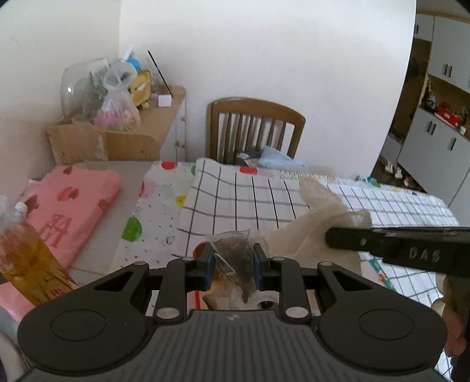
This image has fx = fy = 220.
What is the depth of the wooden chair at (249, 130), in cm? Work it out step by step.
True size ≈ 46.9 cm
Edge pixels: (206, 130), (302, 132)
Apparent size = √((302 - 206)² + (132 - 130)²) = 96 px
Distance from the camera = focal length × true size / apparent size = 220 × 46.9 / 96 = 107.5 cm
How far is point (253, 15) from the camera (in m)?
0.754
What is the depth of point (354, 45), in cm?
82.5
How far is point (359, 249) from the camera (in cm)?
14.2
